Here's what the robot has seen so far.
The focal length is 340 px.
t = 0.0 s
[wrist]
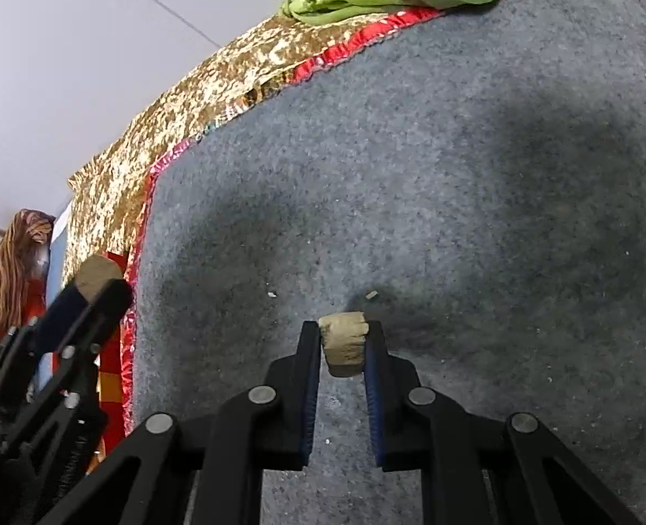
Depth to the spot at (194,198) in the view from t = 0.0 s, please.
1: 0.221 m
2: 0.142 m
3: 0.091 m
1: 0.221 m
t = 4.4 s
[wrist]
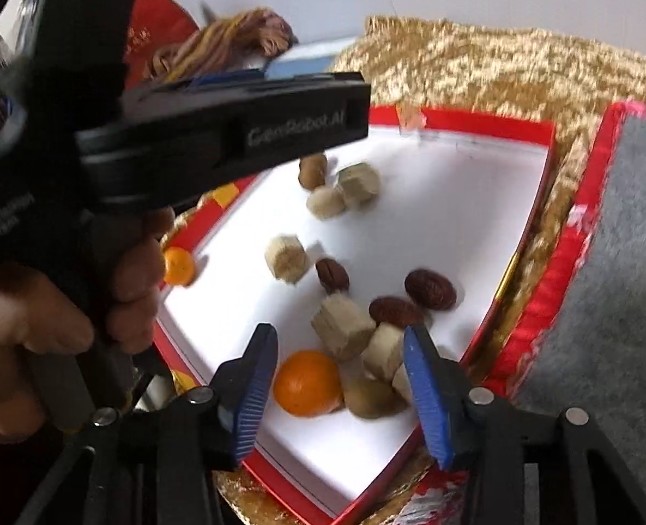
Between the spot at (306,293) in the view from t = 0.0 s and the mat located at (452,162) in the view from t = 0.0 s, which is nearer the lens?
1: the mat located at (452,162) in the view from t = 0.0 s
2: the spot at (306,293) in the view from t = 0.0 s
1: the mat located at (452,162) in the view from t = 0.0 s
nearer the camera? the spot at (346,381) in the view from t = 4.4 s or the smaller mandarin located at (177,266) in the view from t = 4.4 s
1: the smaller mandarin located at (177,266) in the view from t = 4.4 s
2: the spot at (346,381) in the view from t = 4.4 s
2: the spot at (346,381) in the view from t = 4.4 s
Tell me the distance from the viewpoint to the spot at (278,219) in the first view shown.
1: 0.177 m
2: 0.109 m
1: 0.177 m
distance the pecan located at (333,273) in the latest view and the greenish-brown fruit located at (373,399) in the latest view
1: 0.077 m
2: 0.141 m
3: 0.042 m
1: 0.077 m
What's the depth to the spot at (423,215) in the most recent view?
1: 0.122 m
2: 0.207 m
2: 0.207 m
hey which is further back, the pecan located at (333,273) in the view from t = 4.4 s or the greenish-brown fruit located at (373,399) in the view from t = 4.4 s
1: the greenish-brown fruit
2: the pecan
2: the pecan
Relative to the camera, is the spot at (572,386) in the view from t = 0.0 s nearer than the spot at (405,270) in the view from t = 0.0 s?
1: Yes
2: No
1: Yes
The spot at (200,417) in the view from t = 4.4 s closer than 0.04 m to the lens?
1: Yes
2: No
2: No
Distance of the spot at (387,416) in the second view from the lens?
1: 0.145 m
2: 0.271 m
1: 0.145 m
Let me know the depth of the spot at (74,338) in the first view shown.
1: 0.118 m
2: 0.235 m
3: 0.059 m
1: 0.118 m
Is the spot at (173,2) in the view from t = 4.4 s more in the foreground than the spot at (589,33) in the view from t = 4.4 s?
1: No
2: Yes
1: No
